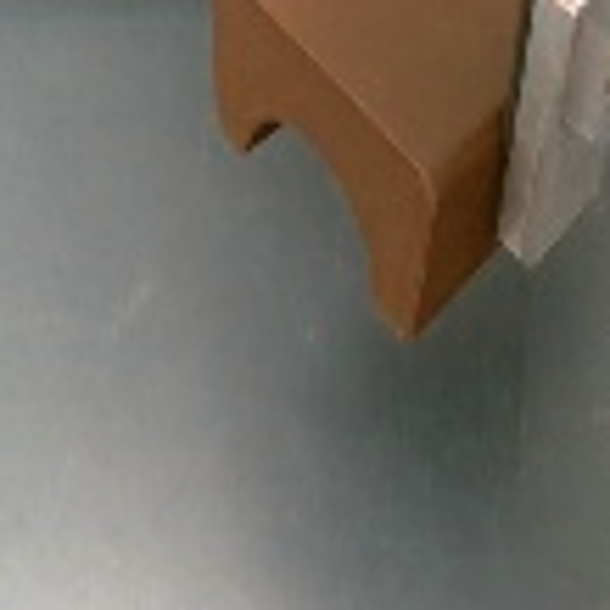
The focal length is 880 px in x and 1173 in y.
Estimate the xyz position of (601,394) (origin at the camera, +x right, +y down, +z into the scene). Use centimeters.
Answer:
(7.6, 1.7, 22.1)

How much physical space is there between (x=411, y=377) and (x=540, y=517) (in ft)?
0.134

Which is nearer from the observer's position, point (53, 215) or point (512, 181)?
point (512, 181)

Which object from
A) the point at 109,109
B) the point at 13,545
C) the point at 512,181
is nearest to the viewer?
the point at 512,181

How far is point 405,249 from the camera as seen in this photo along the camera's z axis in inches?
5.09

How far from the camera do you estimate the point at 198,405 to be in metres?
0.219

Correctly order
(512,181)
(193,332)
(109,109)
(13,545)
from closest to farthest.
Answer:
(512,181)
(13,545)
(193,332)
(109,109)

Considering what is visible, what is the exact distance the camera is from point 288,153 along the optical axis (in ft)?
0.830

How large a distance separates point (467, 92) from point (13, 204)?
0.154 m

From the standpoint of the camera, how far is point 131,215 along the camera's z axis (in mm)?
243

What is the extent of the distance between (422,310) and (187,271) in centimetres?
11.3

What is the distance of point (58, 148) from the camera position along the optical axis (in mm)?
253

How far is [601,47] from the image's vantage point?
0.350 feet

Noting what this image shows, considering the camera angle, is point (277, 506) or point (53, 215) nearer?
point (277, 506)

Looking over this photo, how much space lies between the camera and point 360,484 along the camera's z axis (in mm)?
210

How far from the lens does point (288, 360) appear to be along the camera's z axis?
22.4cm

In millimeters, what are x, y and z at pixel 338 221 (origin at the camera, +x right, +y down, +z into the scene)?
(10, -18, 243)

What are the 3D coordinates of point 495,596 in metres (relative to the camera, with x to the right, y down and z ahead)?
(0.043, 0.050, 0.199)

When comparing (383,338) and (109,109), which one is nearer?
(383,338)

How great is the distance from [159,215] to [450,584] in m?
0.108

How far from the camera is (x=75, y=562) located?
20.2 centimetres

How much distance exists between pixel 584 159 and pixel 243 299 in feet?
0.398

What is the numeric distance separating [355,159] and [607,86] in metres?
0.039
